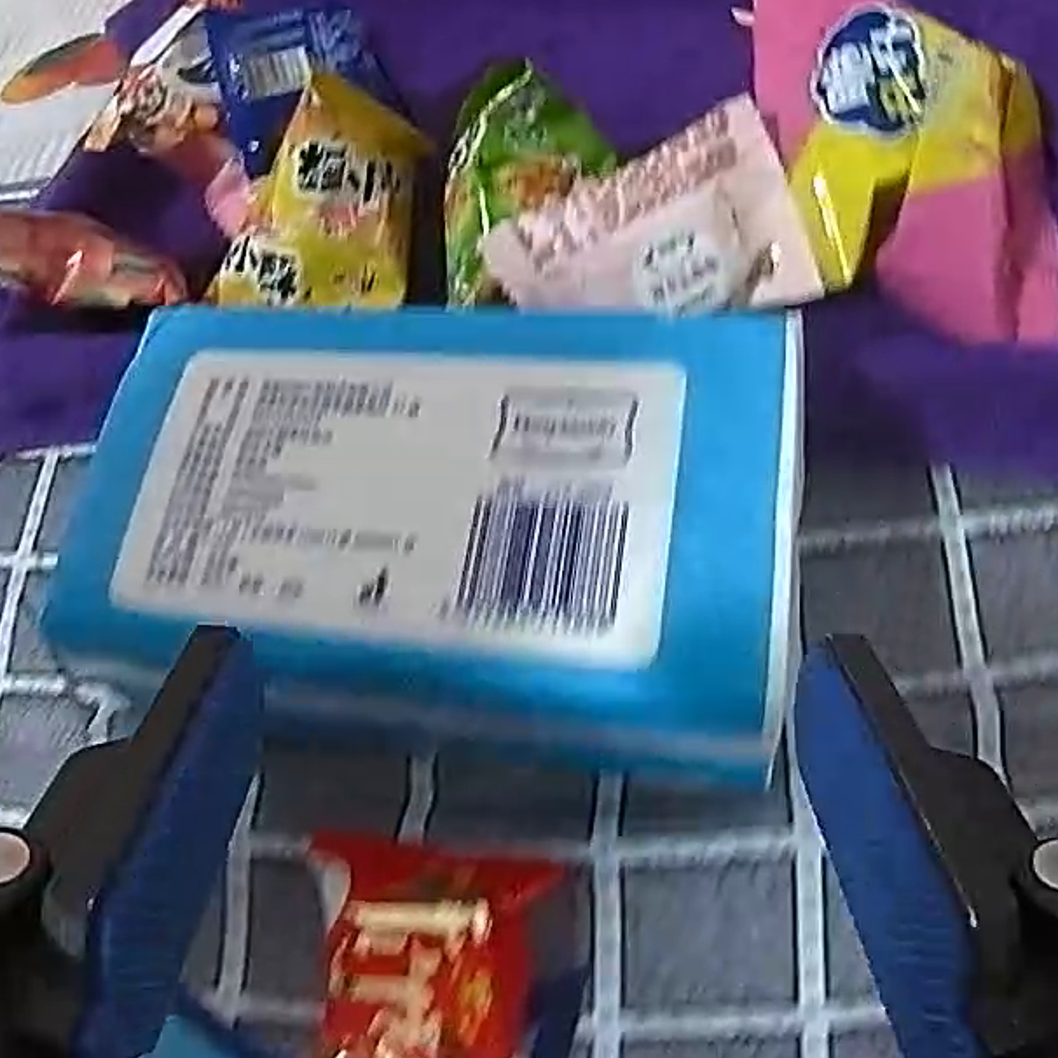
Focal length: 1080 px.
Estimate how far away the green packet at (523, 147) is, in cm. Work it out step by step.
Real span: about 5.2 cm
Endpoints: (444, 237), (568, 98)
Span in pixels = sqrt((568 - 444)^2 + (237 - 98)^2) = 186 px
Depth = focal length * real span / span in pixels = 1080 * 5.2 / 186 = 30.2 cm
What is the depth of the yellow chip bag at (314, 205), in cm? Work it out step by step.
Real span: about 4.5 cm
Endpoints: (260, 182), (407, 245)
Span in pixels = sqrt((407 - 260)^2 + (245 - 182)^2) = 160 px
Depth = focal length * real span / span in pixels = 1080 * 4.5 / 160 = 30.4 cm
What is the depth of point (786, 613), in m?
0.182
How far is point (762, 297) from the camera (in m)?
0.271
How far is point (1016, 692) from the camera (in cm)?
21.4
